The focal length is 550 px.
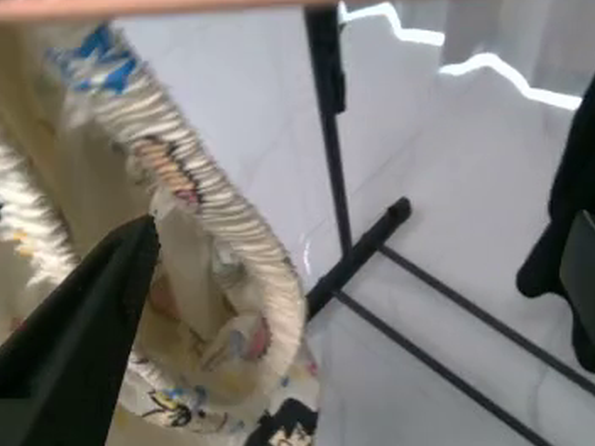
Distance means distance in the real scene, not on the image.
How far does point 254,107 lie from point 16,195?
54.47 inches

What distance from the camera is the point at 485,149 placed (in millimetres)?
1312

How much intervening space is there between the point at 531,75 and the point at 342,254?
2.081 feet

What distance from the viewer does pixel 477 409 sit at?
0.999 meters

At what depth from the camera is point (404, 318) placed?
1.119m

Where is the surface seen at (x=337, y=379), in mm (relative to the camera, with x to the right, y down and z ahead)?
(80, 308, 1064)

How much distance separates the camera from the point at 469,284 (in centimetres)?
114.0

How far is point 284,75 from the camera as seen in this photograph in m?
1.540

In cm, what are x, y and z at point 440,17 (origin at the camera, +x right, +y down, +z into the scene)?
(35.1, -50.1, 133.4)

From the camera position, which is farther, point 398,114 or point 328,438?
point 398,114

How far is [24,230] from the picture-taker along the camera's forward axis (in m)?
0.152

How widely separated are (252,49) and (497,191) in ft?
2.697

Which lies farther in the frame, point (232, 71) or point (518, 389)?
point (232, 71)

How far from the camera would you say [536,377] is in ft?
3.330

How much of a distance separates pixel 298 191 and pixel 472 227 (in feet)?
1.356

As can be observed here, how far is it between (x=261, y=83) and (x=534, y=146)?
74.1 centimetres

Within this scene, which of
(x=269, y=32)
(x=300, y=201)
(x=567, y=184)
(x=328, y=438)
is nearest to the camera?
(x=567, y=184)

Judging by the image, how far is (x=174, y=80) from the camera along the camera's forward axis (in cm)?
159.1

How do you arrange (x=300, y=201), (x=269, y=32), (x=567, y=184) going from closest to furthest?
(x=567, y=184) → (x=300, y=201) → (x=269, y=32)

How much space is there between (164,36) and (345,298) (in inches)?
41.49

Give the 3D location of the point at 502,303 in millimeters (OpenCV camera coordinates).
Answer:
(427, 166, 1105)

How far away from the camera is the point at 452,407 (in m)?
1.005

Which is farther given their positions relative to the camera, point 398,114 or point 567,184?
point 398,114
